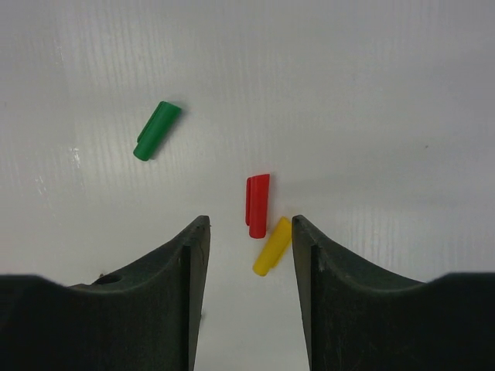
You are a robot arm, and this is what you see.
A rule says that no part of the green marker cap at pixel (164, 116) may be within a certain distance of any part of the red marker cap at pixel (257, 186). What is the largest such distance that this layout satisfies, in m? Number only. 0.057
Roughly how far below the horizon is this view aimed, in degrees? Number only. 78
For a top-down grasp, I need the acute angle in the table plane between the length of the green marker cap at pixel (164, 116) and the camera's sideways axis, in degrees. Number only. 53
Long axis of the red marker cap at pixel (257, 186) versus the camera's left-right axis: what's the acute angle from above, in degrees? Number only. 87
